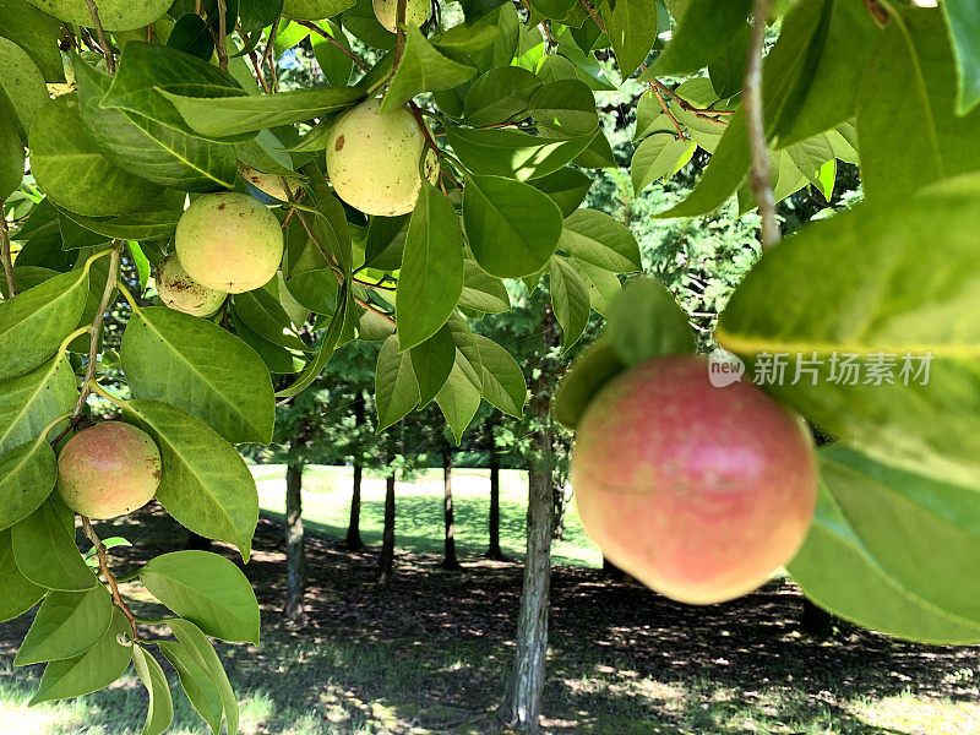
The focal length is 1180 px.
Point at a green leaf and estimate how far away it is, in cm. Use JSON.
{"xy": [261, 109], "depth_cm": 61.6}
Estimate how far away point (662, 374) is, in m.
0.456
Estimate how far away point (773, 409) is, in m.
0.450
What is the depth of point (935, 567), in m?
0.454
